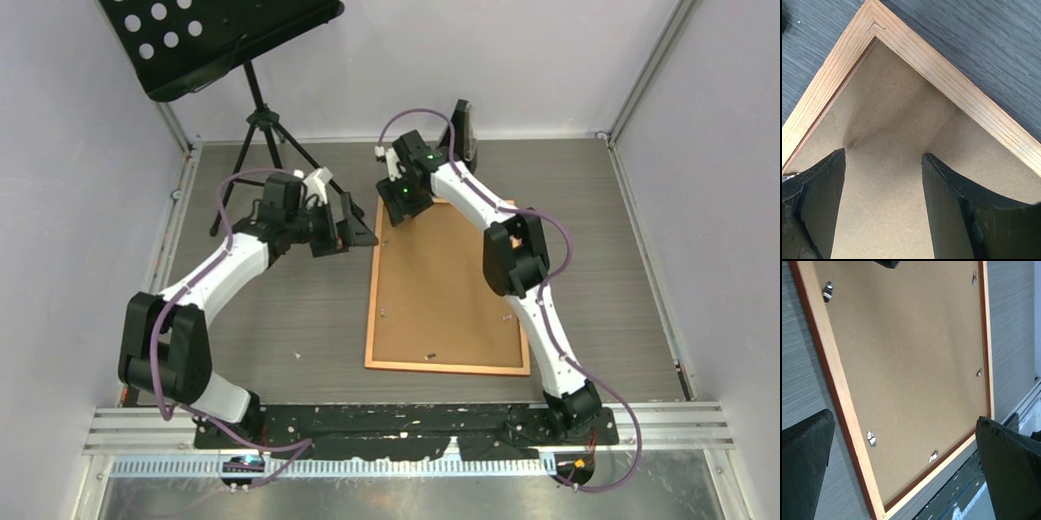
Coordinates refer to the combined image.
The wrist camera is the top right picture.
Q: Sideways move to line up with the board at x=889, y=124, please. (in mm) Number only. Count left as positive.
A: -5
